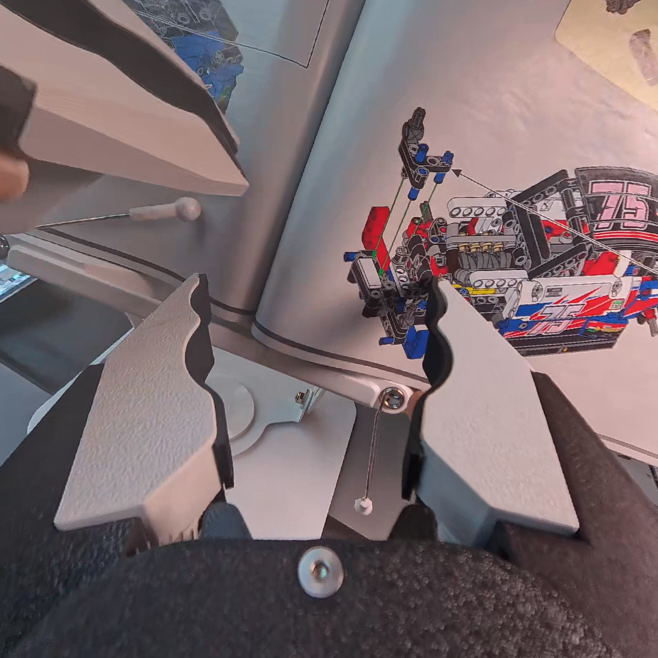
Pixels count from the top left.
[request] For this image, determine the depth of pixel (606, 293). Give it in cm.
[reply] 16.1 centimetres
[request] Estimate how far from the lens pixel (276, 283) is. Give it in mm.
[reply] 157 millimetres
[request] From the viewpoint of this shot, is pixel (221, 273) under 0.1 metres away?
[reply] No
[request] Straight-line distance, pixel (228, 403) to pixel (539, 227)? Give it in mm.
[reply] 260 millimetres
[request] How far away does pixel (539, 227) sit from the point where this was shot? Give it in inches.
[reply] 5.8 inches
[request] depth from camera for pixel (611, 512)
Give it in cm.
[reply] 6.3 centimetres
